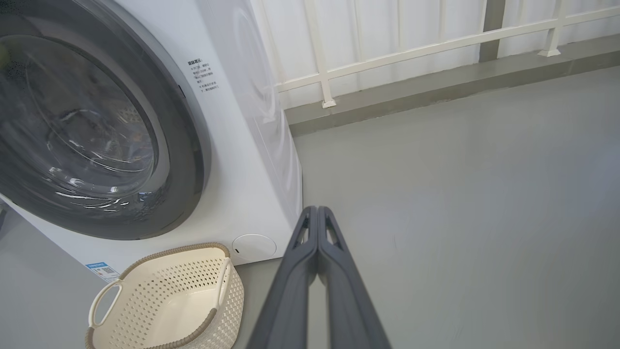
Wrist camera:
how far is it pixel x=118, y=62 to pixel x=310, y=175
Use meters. 0.672 m
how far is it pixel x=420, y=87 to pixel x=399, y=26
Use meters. 0.300 m
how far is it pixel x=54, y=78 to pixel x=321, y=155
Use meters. 0.801 m
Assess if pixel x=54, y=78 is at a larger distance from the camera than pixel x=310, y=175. no
